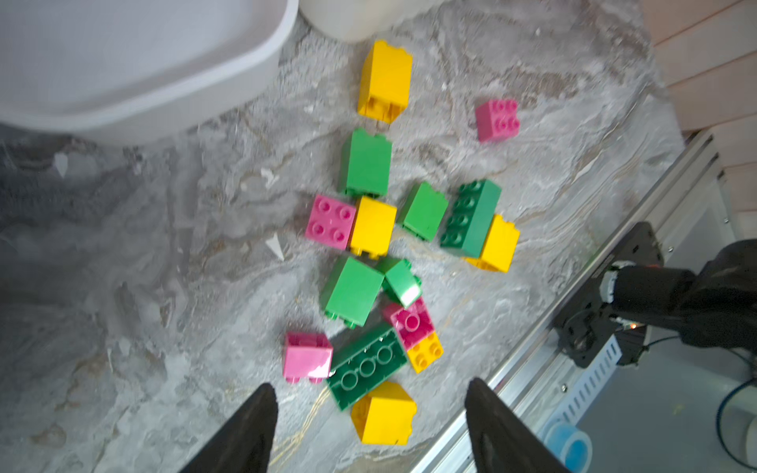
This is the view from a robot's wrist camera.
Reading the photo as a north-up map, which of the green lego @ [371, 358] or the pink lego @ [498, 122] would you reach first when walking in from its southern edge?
the green lego
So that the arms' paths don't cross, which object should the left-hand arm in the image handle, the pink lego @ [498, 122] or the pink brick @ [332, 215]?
the pink brick
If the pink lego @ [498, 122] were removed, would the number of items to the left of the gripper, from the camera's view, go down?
no
